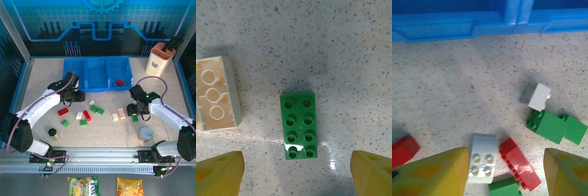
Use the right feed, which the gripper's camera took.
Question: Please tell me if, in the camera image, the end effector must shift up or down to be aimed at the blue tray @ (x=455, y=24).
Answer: up

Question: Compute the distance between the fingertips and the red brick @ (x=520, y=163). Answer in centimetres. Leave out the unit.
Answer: 11.5

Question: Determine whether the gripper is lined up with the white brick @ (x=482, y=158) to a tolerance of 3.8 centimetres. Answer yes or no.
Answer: No

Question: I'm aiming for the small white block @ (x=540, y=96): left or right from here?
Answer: right

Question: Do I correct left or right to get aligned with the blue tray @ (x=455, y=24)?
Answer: left

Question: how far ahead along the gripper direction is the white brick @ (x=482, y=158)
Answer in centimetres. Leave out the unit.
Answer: 7.3

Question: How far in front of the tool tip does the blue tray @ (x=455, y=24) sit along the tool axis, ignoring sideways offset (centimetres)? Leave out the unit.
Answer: 10.0

